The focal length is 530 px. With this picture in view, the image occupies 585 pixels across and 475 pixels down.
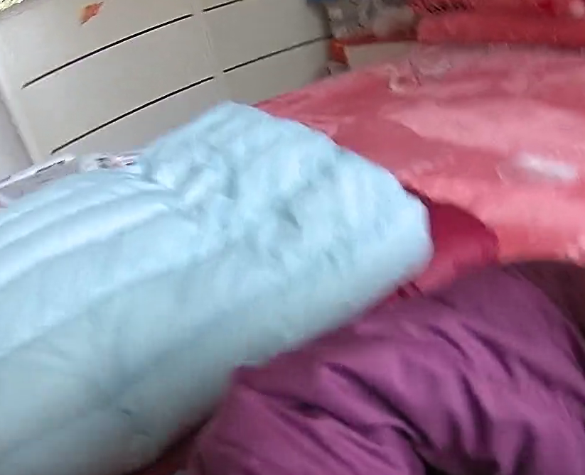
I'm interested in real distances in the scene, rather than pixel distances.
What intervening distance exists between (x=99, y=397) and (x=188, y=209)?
0.110 meters

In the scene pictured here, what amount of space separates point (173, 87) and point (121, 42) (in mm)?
287

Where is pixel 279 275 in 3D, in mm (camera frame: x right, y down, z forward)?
(-6, 17, 229)

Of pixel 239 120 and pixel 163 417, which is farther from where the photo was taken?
pixel 239 120

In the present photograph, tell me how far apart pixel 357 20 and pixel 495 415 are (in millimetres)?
2165

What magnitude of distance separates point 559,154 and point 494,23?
839mm

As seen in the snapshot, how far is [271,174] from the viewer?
27.2 cm

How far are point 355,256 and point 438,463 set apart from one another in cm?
14.3

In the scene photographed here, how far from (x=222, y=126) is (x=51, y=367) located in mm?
194

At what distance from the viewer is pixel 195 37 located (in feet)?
6.751

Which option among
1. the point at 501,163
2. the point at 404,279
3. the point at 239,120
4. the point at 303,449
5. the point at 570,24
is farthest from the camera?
the point at 570,24

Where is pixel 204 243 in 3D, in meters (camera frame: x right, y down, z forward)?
(-0.041, 0.002, 0.245)

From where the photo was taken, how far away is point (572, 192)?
44.7 centimetres

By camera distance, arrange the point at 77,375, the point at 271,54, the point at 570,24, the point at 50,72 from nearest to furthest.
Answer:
the point at 77,375 → the point at 570,24 → the point at 50,72 → the point at 271,54

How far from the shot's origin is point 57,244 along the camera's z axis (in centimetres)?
25.1

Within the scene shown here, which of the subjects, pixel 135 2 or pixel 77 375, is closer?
pixel 77 375

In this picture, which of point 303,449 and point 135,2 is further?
point 135,2

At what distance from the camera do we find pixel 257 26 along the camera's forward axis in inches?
85.98

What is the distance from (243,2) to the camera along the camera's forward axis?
2.120m

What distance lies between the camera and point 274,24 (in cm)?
221.7

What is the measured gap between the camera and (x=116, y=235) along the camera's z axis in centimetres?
25.6

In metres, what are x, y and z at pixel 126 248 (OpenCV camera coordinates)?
(-0.079, 0.003, 0.246)

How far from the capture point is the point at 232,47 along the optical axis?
2.151 meters
